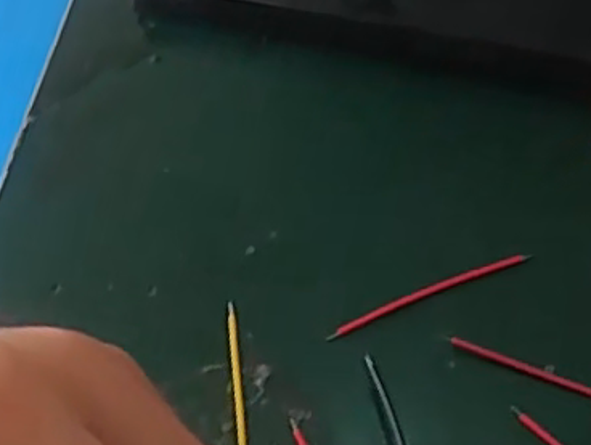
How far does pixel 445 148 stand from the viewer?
9.96 inches

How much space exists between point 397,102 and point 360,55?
0.02 m

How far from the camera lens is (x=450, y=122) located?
0.25 m

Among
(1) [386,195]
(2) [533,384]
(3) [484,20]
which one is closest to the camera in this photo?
(2) [533,384]

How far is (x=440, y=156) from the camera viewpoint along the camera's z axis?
25.5cm

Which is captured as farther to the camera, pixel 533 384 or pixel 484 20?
pixel 484 20

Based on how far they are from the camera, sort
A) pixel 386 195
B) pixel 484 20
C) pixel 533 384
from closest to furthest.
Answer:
pixel 533 384
pixel 484 20
pixel 386 195

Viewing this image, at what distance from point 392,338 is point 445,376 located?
0.01 metres

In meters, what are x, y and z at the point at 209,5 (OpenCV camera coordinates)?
(-0.024, -0.060, 0.262)

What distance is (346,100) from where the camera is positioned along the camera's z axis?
0.26 meters

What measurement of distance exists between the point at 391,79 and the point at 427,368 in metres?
0.09

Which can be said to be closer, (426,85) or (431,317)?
(431,317)

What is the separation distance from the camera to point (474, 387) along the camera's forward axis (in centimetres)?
19.0

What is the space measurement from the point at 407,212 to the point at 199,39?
0.250 feet

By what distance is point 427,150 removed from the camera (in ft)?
0.84

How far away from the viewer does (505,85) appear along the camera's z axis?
0.785 feet

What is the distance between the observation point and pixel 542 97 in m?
0.24

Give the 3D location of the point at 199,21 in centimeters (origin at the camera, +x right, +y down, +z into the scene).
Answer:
(-2.7, -5.6, 26.5)

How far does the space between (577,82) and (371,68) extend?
0.173ft

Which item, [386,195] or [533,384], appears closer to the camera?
[533,384]

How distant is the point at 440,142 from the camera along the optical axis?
253 mm

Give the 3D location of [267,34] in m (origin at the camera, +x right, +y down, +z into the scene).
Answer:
(-0.008, -0.051, 0.260)
